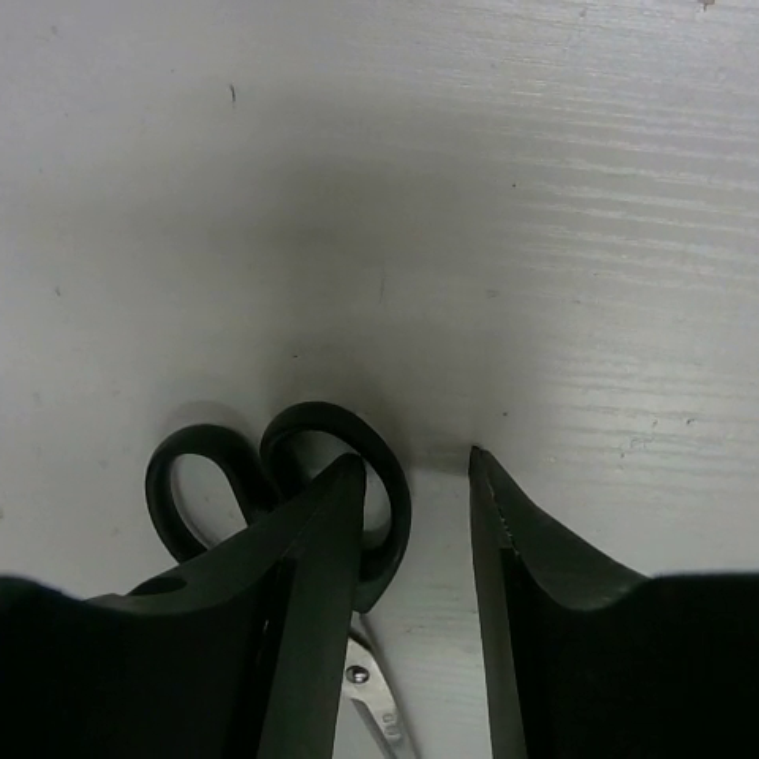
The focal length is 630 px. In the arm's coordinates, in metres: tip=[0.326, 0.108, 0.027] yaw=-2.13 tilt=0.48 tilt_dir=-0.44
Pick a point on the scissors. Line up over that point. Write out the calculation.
Scissors: at (268, 478)
Going straight down, the gripper lands at: (416, 464)
Offset right in the image ≈ -0.034 m
Offset up in the image ≈ -0.001 m
Image right, in the arm's axes = (cos(yaw), sin(yaw)) = (cos(-2.13), sin(-2.13)) = (-0.531, -0.848)
Image up, in the arm's axes = (-sin(yaw), cos(yaw)) = (0.848, -0.531)
Move = offset right * image right + offset up * image up = -0.034 * (-0.531, -0.848) + (-0.001) * (0.848, -0.531) = (0.017, 0.029) m
Target = tip + move = (0.326, 0.108) + (0.017, 0.029) = (0.343, 0.137) m
Length of the move = sqrt(0.017^2 + 0.029^2) = 0.034 m
Already lined up (within 0.02 m)? 0.034 >= 0.02, so no
